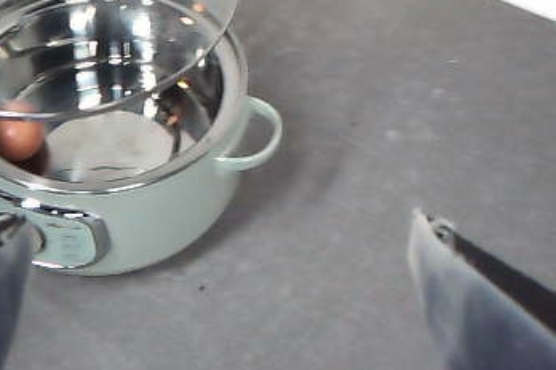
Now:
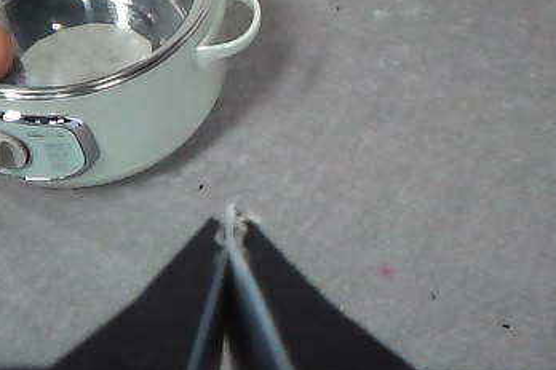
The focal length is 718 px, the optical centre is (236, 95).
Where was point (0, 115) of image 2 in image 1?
[20, 201]
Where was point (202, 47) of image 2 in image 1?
[221, 158]
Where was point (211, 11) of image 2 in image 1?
[235, 123]
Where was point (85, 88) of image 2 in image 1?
[106, 188]
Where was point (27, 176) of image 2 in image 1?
[39, 261]
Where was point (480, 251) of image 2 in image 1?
out of view
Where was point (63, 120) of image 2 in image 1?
[81, 214]
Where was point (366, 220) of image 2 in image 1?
[359, 344]
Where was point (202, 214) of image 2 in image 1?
[200, 316]
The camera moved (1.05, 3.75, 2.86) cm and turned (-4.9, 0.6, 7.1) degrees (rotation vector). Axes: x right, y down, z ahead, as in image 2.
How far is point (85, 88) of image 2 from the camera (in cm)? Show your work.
Same point in image 1: (106, 188)
Lens distortion: small
Without the rotation = (106, 188) rotated by (4.9, -0.6, -7.1) degrees = (108, 142)
Parallax in y = 142 - 88 = 54 px
Pixels from centre = 142 - 95 = 47 px
Depth = (focal length * move down - pixels from centre * move ahead) / parallax = (718 * 3.75 - 47 * 2.86) / 54 = (2692.5 - 134.42) / 54 = 2558.08 / 54 = 47.4 cm
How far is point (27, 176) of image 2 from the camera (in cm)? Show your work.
Same point in image 1: (39, 261)
Lens distortion: small
Without the rotation = (39, 261) rotated by (4.9, -0.6, -7.1) degrees = (52, 221)
Parallax in y = 221 - 176 = 45 px
Pixels from centre = 221 - 95 = 126 px
Depth = (focal length * move down - pixels from centre * move ahead) / parallax = (718 * 3.75 - 126 * 2.86) / 45 = (2692.5 - 360.36) / 45 = 2332.14 / 45 = 51.8 cm
